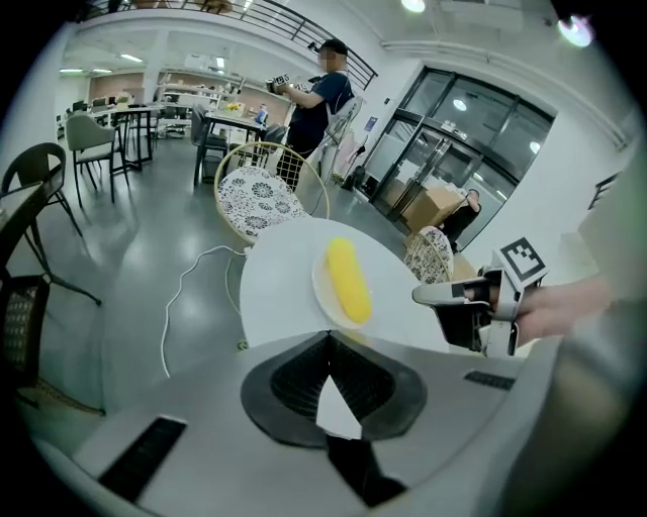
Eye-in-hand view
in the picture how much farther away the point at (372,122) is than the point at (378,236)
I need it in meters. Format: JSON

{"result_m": 0.7}

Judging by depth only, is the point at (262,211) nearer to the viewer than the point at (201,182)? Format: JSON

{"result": true}

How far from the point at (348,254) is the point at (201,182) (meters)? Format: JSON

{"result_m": 2.0}

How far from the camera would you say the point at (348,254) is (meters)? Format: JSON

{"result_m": 0.3}

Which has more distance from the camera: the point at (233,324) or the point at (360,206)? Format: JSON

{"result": "point at (360,206)"}

